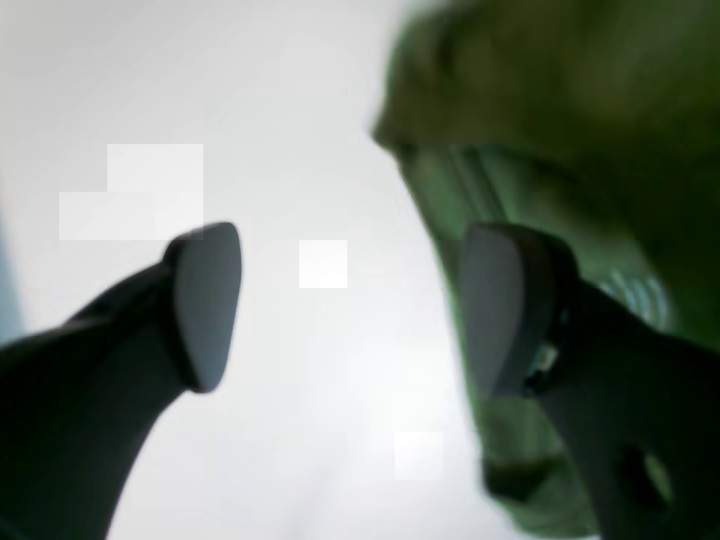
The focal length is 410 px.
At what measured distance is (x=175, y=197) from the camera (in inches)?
9.40

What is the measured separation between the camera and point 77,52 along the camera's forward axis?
24.6cm

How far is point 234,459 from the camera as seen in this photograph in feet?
0.90

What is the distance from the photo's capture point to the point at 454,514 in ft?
0.66

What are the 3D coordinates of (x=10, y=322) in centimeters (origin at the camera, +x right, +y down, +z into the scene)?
(-34.3, 5.2, 39.2)

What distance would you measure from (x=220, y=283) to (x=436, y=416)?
13.7cm

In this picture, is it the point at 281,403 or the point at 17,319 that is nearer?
the point at 281,403

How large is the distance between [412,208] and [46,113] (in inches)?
10.77

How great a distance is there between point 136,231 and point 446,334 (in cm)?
20.9

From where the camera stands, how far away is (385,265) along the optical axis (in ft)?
0.61

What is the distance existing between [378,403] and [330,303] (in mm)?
56

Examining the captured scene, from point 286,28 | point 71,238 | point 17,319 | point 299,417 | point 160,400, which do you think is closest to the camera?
point 160,400

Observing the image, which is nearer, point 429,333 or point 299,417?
point 429,333

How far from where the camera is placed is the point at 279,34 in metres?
0.18

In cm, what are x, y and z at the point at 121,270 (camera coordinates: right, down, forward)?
(-16.7, 0.0, 28.2)

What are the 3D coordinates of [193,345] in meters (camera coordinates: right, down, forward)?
(-0.033, 0.015, 0.081)

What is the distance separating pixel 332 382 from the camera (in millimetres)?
218

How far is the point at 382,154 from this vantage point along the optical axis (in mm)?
173

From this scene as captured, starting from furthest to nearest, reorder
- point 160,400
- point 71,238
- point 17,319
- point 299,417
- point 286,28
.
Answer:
point 17,319 > point 71,238 > point 299,417 > point 286,28 > point 160,400

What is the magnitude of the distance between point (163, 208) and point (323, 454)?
0.573 feet

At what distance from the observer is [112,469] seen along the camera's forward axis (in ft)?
0.22

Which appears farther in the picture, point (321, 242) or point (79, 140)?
point (79, 140)

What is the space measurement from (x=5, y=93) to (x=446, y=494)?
400mm
